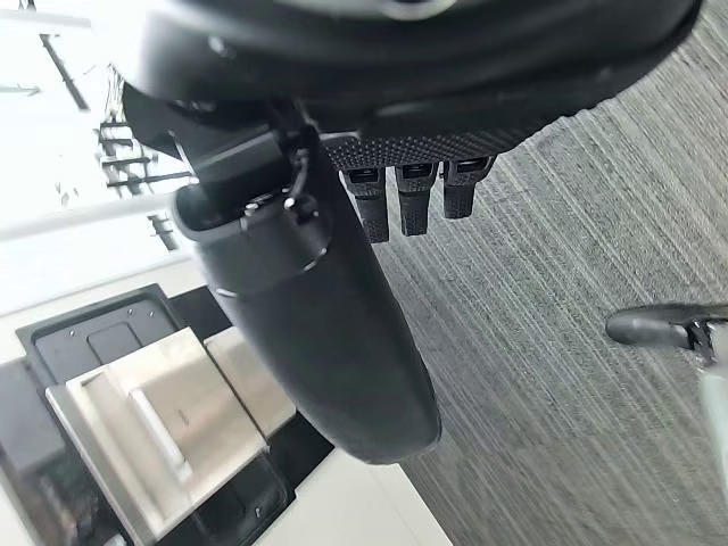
[request] What depth does the camera see point (x=695, y=251) at? Use centimeters. Round it.
[reply] 51 centimetres
[request] camera-to-point (x=553, y=510) minus camera-to-point (x=432, y=65)? Use centimeters. Round it.
[reply] 75 centimetres
[request] Of point (x=350, y=296) and point (x=692, y=468), which is a longer way from the camera?
[reply] point (x=692, y=468)
[request] Please tell me the depth of point (x=375, y=312) as seen from the camera. Use centimeters. Round it.
[reply] 7 centimetres
[request] Estimate the distance between the camera and point (x=472, y=240). Use centimeters. Round it.
[reply] 71 centimetres
[request] From point (x=692, y=468), how far is point (x=350, y=296)? Use centimeters. Round it.
[reply] 85 centimetres
[request] Distance between point (x=553, y=510) and point (x=375, y=312) please
Use centimeters. Round it.
[reply] 99 centimetres
